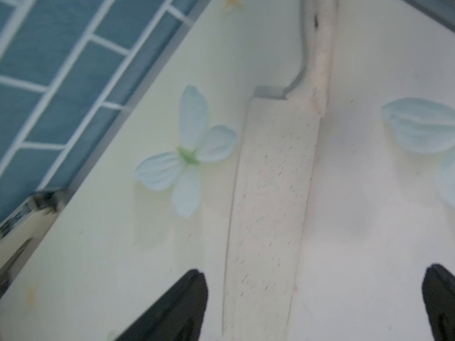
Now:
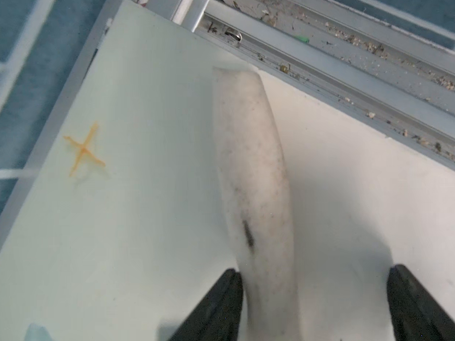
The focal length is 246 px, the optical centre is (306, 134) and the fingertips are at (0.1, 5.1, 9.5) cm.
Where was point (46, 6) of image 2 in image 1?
out of view
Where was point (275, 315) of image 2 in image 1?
[320, 64]
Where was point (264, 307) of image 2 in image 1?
[316, 58]
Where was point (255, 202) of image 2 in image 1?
[322, 7]
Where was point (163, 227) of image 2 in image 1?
[267, 38]
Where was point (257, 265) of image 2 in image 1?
[317, 36]
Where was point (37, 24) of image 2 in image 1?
out of view
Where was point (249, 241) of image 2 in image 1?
[316, 24]
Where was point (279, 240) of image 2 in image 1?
[330, 28]
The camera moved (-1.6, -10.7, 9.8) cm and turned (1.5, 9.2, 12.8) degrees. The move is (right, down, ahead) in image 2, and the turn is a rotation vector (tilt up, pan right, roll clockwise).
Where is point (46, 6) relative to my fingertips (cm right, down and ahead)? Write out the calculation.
Same point in image 1: out of view, so can't triangulate
Depth by eye ≈ 14.2 cm
Right of the camera ≈ -15.1 cm
Down from the camera ≈ -6.9 cm
From the fingertips = (right, down, depth) − fingertips = (-15.1, -6.9, 14.2) − (0.1, 5.1, 9.5) = (-15.2, -12.0, 4.7) cm
Would the fingertips close on that exact spot? no
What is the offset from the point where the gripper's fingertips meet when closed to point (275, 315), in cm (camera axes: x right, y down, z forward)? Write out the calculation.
Same point in image 1: (320, 64)
Lens distortion: small, but non-square pixels can throw off triangulation
Depth by eye ≈ 8.4 cm
Right of the camera ≈ -1.1 cm
Down from the camera ≈ 5.8 cm
From the fingertips = (right, down, depth) − fingertips = (-1.1, 5.8, 8.4) − (0.1, 5.1, 9.5) = (-1.2, 0.7, -1.1) cm
Would the fingertips close on that exact spot? yes
